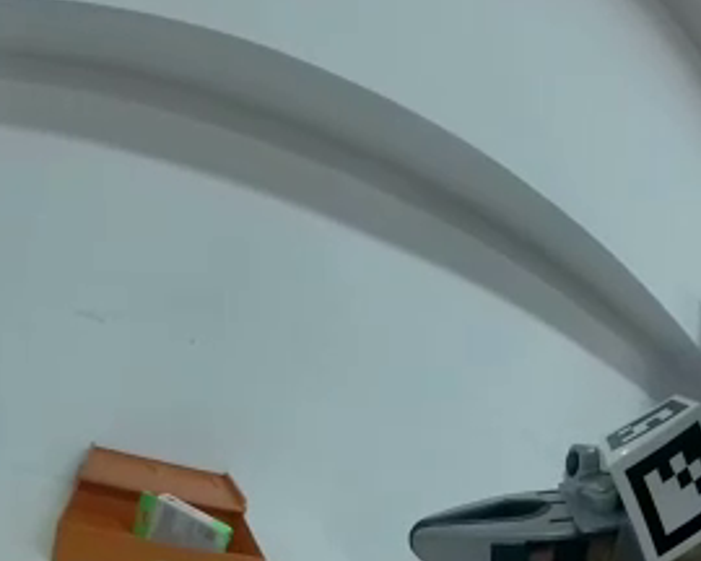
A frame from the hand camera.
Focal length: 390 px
Who's closer to the camera, the spot at pixel (442, 481) or the orange box near (110, 549)? the orange box near (110, 549)
am i right that the spot at pixel (528, 105) is further from camera than the spot at pixel (299, 294)
Answer yes or no. yes
Give me the depth of the spot at pixel (144, 367). Measure in inches. No need to be exact. Write numbers in words. twenty-two inches
How far away from the viewer does the spot at pixel (323, 229) sit (inches)? No need to be exact. Write numbers in words. thirty inches
Looking at this photo, what's the depth of the spot at pixel (266, 336) (inches)? No need to be exact. Write numbers in words. twenty-seven inches
